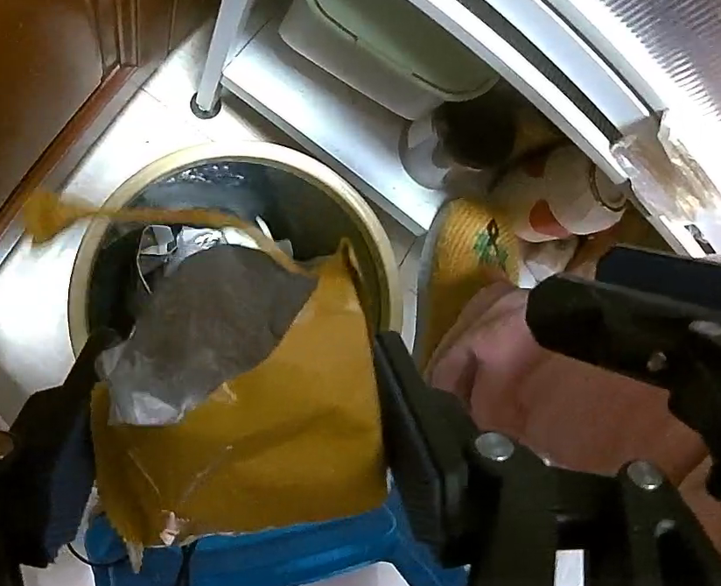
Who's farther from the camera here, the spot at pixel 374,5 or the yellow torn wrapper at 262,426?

spot at pixel 374,5

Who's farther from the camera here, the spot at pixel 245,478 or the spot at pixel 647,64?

spot at pixel 647,64

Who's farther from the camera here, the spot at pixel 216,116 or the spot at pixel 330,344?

spot at pixel 216,116

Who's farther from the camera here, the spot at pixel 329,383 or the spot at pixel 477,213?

spot at pixel 477,213

